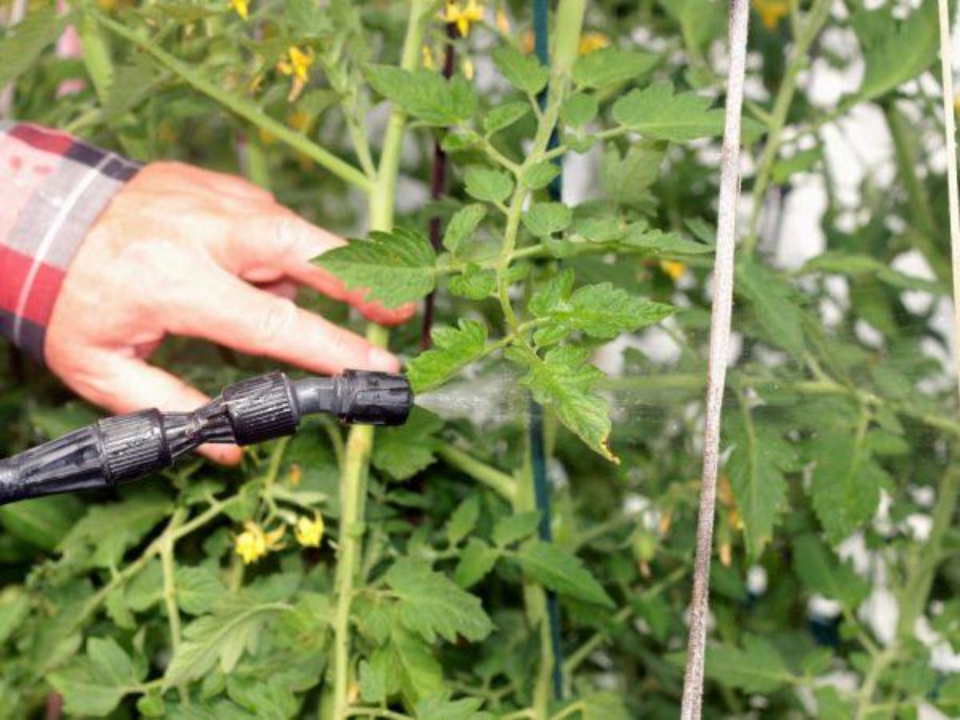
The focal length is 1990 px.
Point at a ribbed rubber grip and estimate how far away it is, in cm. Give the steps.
Position in the image: (261, 408)
Opposite edges: (228, 413), (295, 402)
Size in pixels = √((295 − 228)² + (413 − 402)²) = 68 px
Physical size ≈ 2.6 cm
Depth = focal length × physical size / size in pixels = 1990 × 2.6 / 68 = 76.1 cm
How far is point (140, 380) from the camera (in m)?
0.90
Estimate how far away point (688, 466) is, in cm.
105.7
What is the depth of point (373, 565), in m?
0.94
